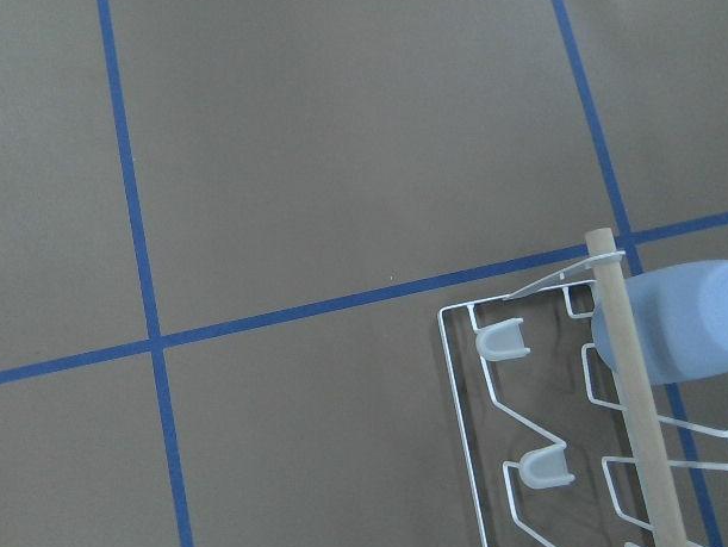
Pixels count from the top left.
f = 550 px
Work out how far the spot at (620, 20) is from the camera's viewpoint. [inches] ~19.7 inches
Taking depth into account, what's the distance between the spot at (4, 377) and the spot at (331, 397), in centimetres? ~27.3 centimetres
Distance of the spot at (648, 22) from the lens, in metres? ~0.499 metres
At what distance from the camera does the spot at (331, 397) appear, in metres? ~0.450 metres
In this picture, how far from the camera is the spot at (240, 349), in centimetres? ~45.7 centimetres
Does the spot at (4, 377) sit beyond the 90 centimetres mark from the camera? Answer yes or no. no
